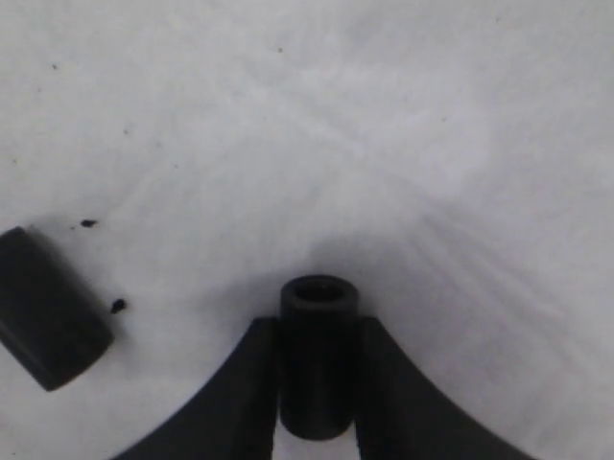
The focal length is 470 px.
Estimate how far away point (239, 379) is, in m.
0.079
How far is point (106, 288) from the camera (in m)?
0.112
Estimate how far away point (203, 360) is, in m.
0.119
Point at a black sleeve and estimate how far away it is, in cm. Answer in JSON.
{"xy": [318, 359], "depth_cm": 9.8}
